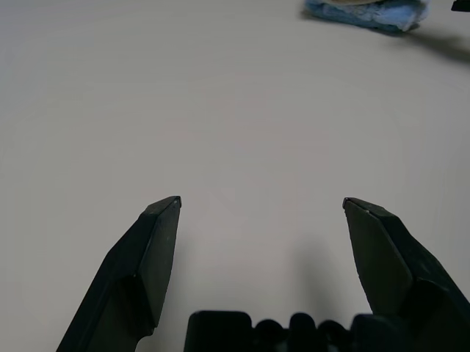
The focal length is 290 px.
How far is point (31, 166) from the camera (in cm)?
21.8
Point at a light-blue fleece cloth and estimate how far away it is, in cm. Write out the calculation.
Pixel: (389, 15)
Opposite edges: (316, 16), (426, 16)
Apparent size = 426 − 316 = 110 px
True size ≈ 16.1 cm
Depth = focal length × true size ÷ apparent size = 290 × 16.1 ÷ 110 = 42.4 cm
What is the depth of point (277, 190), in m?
0.21
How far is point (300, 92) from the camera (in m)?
0.31
